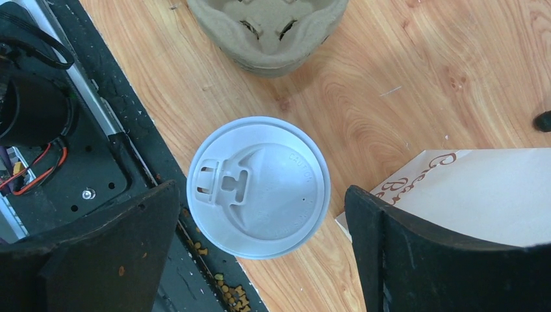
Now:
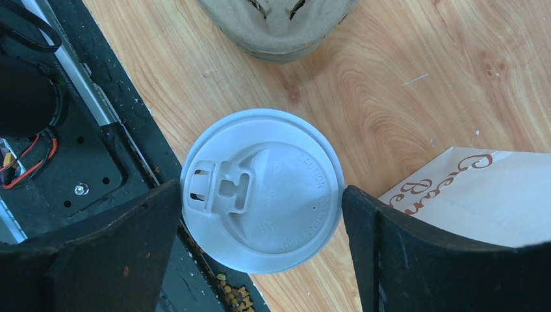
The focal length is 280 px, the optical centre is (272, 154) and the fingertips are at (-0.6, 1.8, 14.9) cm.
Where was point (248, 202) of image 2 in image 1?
[247, 195]
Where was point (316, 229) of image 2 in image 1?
[305, 218]
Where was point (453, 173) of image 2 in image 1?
[425, 170]
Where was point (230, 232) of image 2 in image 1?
[231, 221]
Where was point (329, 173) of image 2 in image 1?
[315, 169]
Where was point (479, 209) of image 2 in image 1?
[444, 196]
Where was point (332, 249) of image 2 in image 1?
[322, 246]
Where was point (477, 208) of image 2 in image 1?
[443, 196]
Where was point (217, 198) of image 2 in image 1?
[220, 192]
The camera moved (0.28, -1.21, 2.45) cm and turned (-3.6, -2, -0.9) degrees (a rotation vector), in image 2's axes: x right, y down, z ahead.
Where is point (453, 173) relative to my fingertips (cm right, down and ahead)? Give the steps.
Same point in image 1: (425, 170)
Lens distortion: small
Corrected for the turn = (425, 170) rotated by (3.6, 2, 0.9) degrees = (437, 155)
Parallax in y = 155 - 173 = -18 px
Pixels from centre = 155 - 154 = 1 px
Depth = (focal length * move down - pixels from centre * move ahead) / parallax = (280 * (-1.21) - 1 * 2.45) / (-18) = (-338.8 - 2.45) / (-18) = -341.25 / (-18) = 19.0 cm
Right of the camera: about 12.5 cm
Down from the camera: about 1.3 cm
Offset = (right, down, depth) - fingertips = (12.5, 1.3, 19.0) - (-0.6, 1.8, 14.9) = (13.1, -0.5, 4.1) cm
Is that point where the fingertips would close? no
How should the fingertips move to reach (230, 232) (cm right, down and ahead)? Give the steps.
Same point in image 1: (231, 221)
Lens distortion: small
Corrected for the turn = (231, 221) rotated by (3.6, 2, 0.9) degrees = (241, 202)
Parallax in y = 202 - 232 = -30 px
Pixels from centre = 202 - 154 = 48 px
Depth = (focal length * move down - pixels from centre * move ahead) / parallax = (280 * (-1.21) - 48 * 2.45) / (-30) = (-338.8 - 117.6) / (-30) = -456.4 / (-30) = 15.2 cm
Right of the camera = (x - centre x) * depth / focal length = (230 - 272) * 15.2 / 280 = -2.3 cm
Down from the camera = (y - centre y) * depth / focal length = (232 - 154) * 15.2 / 280 = 4.2 cm
Offset = (right, down, depth) - fingertips = (-2.3, 4.2, 15.2) - (-0.6, 1.8, 14.9) = (-1.7, 2.4, 0.3) cm
Is that point where the fingertips would close? maybe
